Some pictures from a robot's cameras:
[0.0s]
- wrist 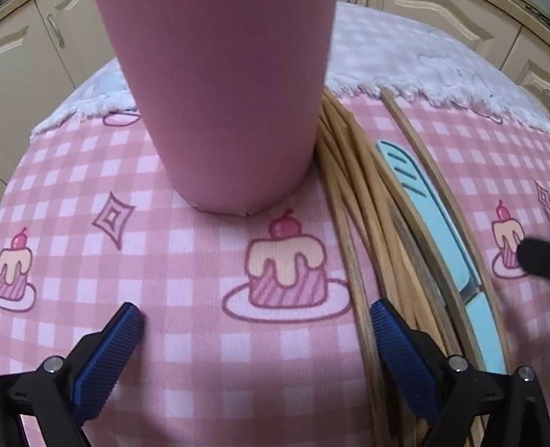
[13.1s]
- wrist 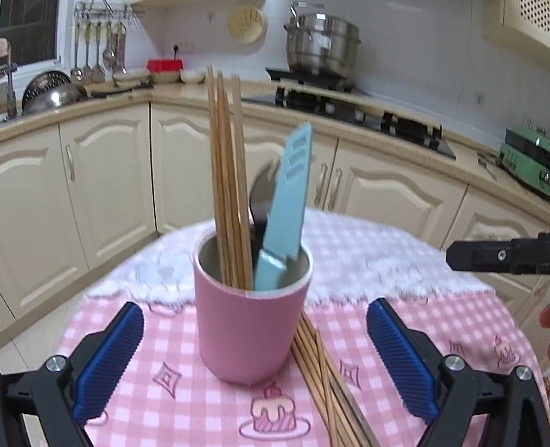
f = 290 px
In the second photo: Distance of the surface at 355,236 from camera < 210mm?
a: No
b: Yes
a

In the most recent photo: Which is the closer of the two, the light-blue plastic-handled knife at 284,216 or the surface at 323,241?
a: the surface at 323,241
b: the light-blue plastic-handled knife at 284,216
b

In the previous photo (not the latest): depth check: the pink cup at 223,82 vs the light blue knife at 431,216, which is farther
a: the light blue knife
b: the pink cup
a

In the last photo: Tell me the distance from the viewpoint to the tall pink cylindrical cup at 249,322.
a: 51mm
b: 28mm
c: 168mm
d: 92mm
c

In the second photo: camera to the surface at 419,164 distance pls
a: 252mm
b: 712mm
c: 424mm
b

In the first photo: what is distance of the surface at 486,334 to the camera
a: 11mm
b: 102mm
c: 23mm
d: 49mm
b

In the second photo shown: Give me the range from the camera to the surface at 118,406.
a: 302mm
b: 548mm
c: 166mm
c

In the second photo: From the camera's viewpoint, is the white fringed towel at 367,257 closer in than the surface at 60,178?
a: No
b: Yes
b

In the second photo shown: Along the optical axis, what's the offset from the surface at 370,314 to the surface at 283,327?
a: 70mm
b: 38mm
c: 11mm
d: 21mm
a

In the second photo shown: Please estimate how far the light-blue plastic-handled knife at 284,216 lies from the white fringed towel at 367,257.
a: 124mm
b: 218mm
b

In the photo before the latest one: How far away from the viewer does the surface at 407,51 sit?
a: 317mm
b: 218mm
b

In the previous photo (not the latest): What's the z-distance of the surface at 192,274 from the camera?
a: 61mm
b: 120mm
b

